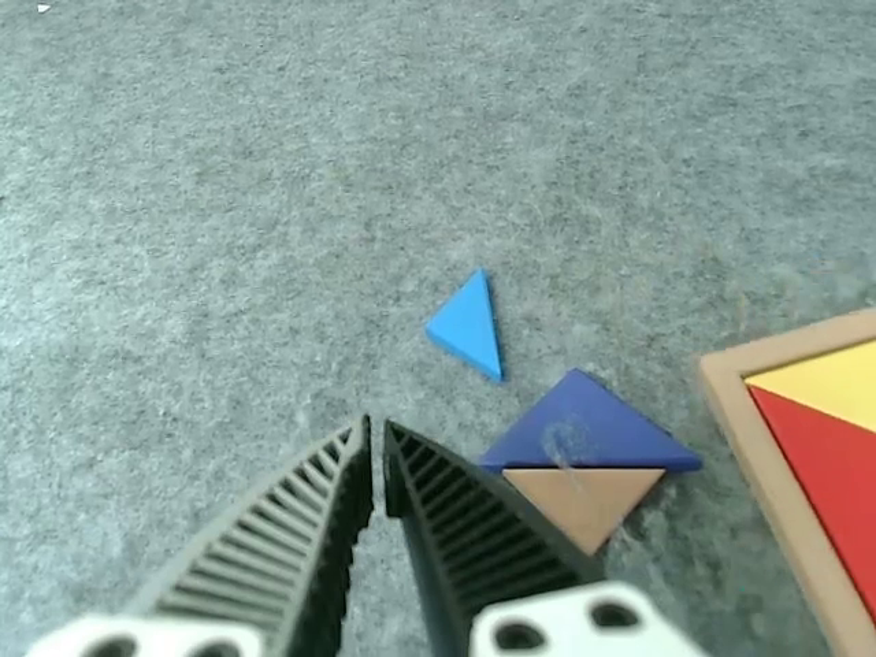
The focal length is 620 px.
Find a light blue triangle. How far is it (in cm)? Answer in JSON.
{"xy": [467, 329], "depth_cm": 21.8}
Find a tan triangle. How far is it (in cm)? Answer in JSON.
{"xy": [587, 501], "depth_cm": 17.7}
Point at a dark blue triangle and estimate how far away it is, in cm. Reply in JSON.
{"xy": [590, 430], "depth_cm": 18.8}
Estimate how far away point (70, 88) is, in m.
0.363
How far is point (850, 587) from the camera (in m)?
0.155
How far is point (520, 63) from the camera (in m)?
0.302
